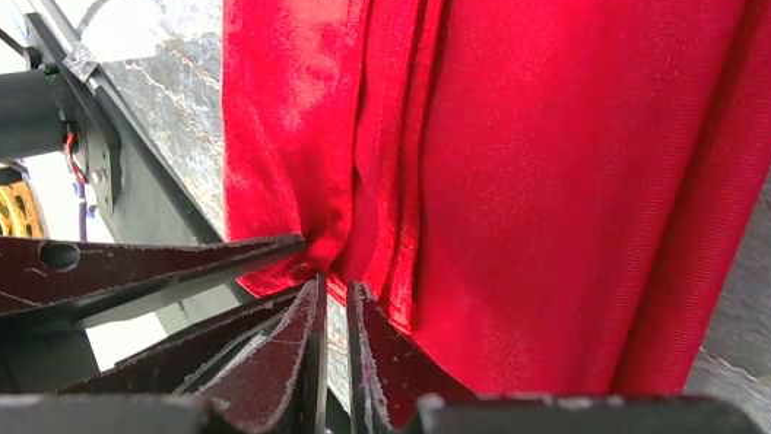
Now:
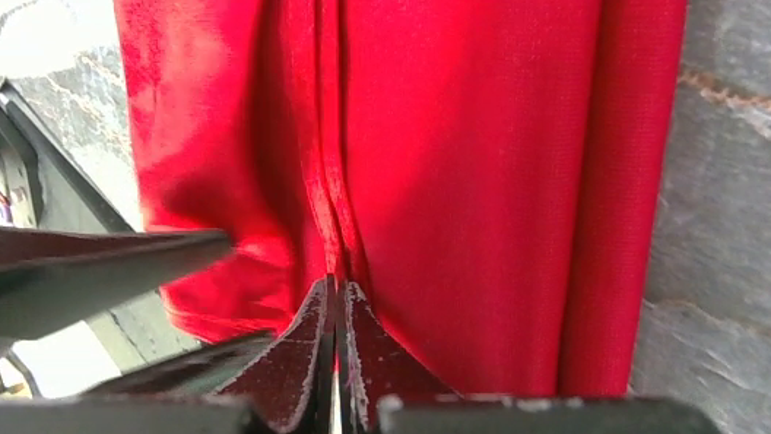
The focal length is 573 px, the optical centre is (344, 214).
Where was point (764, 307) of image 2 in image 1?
out of view
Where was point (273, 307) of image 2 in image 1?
hidden
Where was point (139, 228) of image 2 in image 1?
[218, 222]
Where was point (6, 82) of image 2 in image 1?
[98, 68]
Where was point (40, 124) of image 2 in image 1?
[127, 112]
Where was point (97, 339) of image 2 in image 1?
[157, 319]
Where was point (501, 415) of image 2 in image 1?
on the gripper
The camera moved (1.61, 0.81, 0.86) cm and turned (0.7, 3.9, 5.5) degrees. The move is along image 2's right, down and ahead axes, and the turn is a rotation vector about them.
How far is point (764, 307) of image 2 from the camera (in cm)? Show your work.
Same point in image 1: out of view, so can't triangulate
Depth by eye ≈ 8.5 cm
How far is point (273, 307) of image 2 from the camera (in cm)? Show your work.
Same point in image 1: hidden, so can't triangulate
Depth by eye ≈ 17.1 cm
